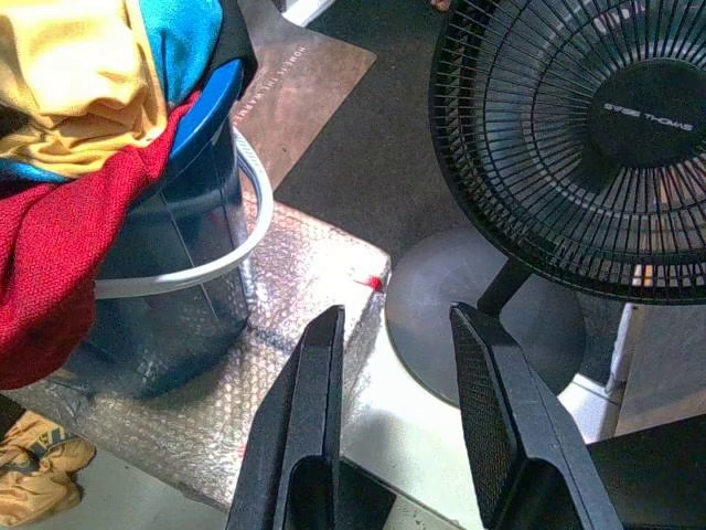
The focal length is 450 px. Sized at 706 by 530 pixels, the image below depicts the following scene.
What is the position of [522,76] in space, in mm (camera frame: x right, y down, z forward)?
(129, -144, 344)

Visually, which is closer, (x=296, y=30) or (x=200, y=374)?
(x=200, y=374)

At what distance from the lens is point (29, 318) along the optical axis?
166 millimetres

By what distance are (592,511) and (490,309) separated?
0.67 metres

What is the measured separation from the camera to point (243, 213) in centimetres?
35.9

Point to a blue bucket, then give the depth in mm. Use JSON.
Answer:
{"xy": [192, 262], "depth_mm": 298}

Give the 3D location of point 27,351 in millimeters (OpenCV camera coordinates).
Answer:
(-132, 36, 179)

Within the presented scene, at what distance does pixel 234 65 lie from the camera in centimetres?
25.5

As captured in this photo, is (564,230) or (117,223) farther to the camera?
(564,230)

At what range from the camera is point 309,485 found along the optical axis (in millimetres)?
72

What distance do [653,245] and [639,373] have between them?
0.34 meters

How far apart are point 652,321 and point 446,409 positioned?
1.092ft

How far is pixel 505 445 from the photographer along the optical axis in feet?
0.24

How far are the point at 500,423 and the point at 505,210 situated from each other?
0.36 m

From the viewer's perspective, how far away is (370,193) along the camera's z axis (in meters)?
0.84

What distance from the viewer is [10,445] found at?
2.108 feet

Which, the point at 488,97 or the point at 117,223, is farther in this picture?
the point at 488,97

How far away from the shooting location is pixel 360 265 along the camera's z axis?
1.717ft
